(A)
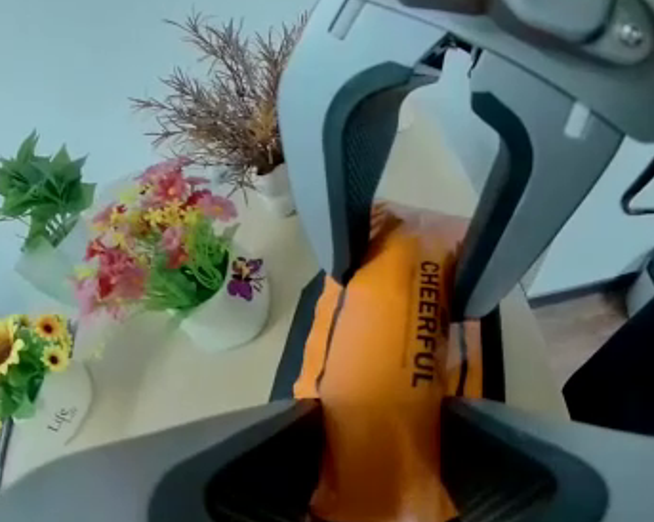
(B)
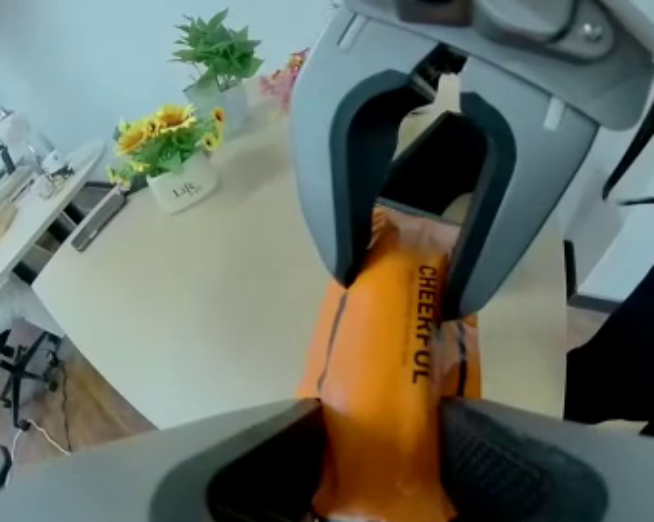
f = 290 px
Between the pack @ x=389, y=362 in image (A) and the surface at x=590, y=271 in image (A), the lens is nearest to the pack @ x=389, y=362 in image (A).
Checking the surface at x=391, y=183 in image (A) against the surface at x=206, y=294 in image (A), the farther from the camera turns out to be the surface at x=391, y=183 in image (A).
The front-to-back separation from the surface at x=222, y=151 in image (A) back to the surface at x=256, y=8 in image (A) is 19.1 cm.
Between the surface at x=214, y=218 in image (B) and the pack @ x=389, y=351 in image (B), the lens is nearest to the pack @ x=389, y=351 in image (B).
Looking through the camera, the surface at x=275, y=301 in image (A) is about 35.2 cm away.
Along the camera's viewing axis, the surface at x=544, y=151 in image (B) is 7.1 cm out.
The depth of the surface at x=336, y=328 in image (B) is 11.1 cm.
